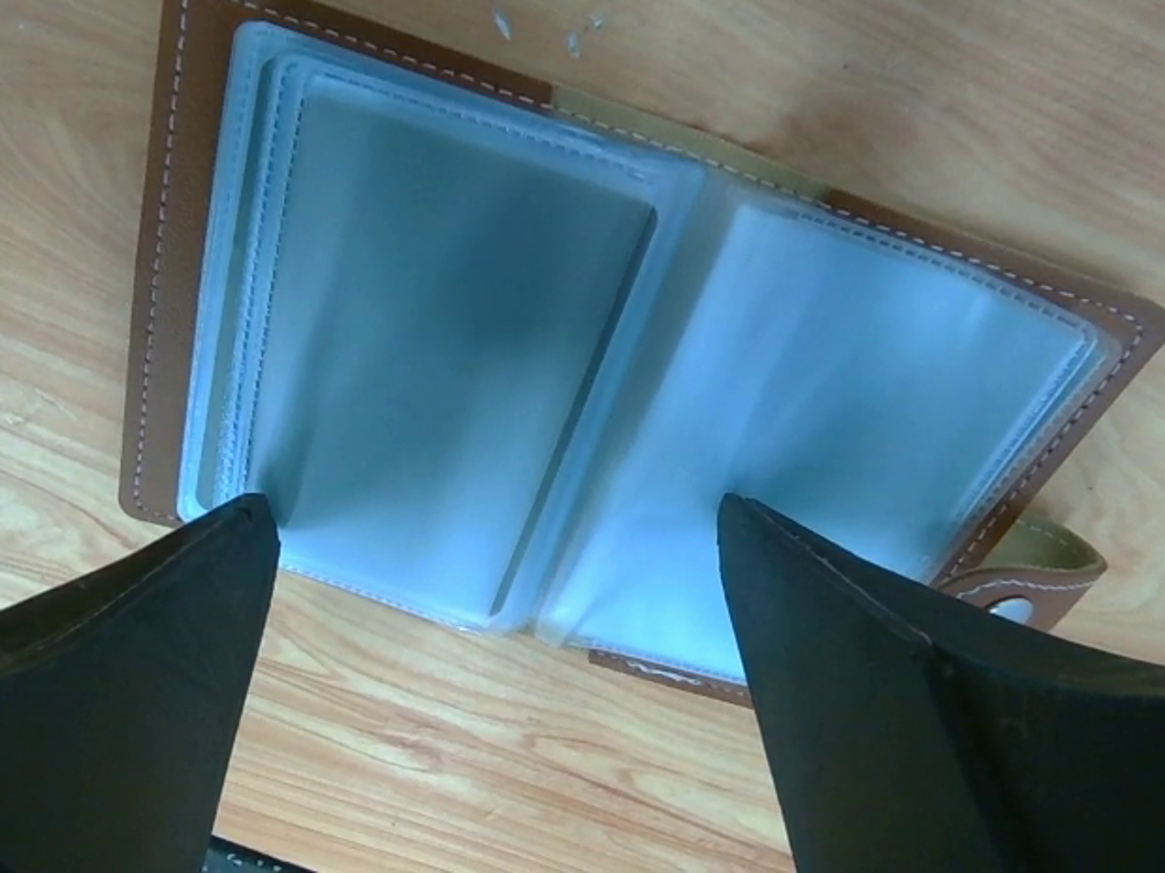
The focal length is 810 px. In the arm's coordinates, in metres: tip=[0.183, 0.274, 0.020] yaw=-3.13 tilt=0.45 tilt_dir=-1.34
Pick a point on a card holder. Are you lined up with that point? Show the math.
Card holder: at (520, 326)
Going straight down, the gripper lands at: (471, 514)
Gap right in the picture ~ 0.010 m
Gap up in the picture ~ 0.038 m
Picture right, in the arm's axes = (cos(yaw), sin(yaw)) = (cos(-3.13), sin(-3.13)) = (-1.000, -0.012)
Picture up, in the arm's axes = (-sin(yaw), cos(yaw)) = (0.012, -1.000)
Move = gap right * picture right + gap up * picture up = 0.010 * (-1.000, -0.012) + 0.038 * (0.012, -1.000) = (-0.010, -0.038) m
New position = tip + move = (0.183, 0.274) + (-0.010, -0.038) = (0.173, 0.236) m
Distance to move = sqrt((-0.010)**2 + (-0.038)**2) = 0.039 m
Lined up (within 0.02 m)? 0.039 >= 0.02, so no
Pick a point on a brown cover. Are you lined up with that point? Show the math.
Brown cover: at (198, 72)
Going straight down, the gripper lands at: (471, 514)
Gap right in the picture ~ -0.038 m
Gap up in the picture ~ 0.075 m
Picture right, in the arm's axes = (cos(yaw), sin(yaw)) = (cos(-3.13), sin(-3.13)) = (-1.000, -0.012)
Picture up, in the arm's axes = (-sin(yaw), cos(yaw)) = (0.012, -1.000)
Move = gap right * picture right + gap up * picture up = -0.038 * (-1.000, -0.012) + 0.075 * (0.012, -1.000) = (0.039, -0.075) m
New position = tip + move = (0.183, 0.274) + (0.039, -0.075) = (0.222, 0.199) m
Distance to move = sqrt(0.039**2 + (-0.075)**2) = 0.085 m
Lined up (within 0.02 m)? 0.085 >= 0.02, so no
